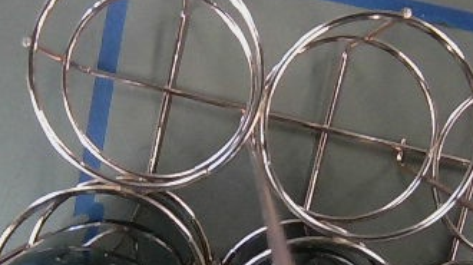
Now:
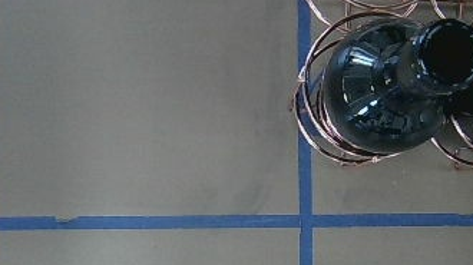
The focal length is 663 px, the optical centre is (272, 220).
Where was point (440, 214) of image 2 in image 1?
out of view
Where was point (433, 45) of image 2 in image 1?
out of view
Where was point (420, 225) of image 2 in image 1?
out of view
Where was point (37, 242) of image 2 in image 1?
out of view
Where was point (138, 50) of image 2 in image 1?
out of view
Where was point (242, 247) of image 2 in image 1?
out of view
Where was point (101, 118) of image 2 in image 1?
out of view
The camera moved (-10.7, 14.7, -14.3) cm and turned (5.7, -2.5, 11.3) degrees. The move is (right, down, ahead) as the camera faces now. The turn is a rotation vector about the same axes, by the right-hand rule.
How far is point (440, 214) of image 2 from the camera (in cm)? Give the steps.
Match in image 1: out of view, so can't triangulate
Estimated depth: about 51.2 cm
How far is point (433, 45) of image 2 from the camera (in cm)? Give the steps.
Match in image 1: out of view, so can't triangulate
Estimated depth: about 25.4 cm
